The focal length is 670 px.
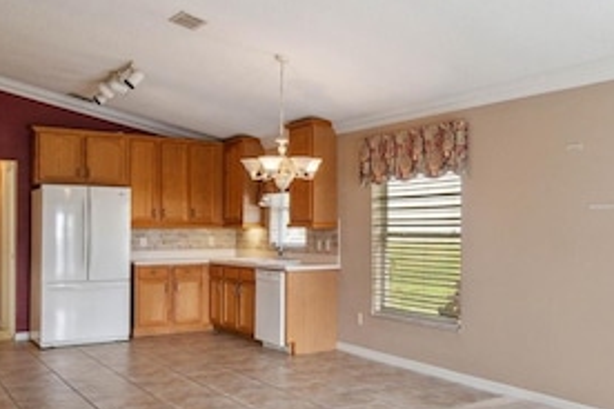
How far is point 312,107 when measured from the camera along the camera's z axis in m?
6.82

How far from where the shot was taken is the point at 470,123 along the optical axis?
18.0 ft

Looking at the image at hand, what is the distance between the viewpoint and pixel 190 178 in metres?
8.90

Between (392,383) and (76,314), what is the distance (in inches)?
156

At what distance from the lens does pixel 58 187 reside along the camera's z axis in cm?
777

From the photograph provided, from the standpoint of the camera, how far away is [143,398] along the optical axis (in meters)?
5.12

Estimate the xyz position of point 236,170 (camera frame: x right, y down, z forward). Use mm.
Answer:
(-841, -407, 8854)

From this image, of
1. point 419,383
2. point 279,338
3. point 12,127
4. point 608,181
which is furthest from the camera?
point 12,127

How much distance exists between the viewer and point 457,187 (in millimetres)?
5677

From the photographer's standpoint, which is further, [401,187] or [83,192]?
[83,192]

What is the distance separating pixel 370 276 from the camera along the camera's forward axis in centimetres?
664

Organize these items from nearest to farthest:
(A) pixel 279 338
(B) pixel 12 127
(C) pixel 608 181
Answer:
1. (C) pixel 608 181
2. (A) pixel 279 338
3. (B) pixel 12 127

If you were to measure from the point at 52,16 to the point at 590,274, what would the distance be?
4480 mm

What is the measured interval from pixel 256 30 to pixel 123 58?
1.99m

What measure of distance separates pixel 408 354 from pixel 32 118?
210 inches

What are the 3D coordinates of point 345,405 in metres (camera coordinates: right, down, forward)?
(0.29, 1.47, 4.77)

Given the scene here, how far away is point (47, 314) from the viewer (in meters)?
7.61

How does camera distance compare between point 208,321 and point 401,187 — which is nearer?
point 401,187

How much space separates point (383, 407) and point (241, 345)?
10.1ft

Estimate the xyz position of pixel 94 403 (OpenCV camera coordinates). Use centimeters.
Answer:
(-152, 147, 502)

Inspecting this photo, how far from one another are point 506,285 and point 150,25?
3.37m

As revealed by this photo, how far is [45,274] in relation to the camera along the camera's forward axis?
766 centimetres
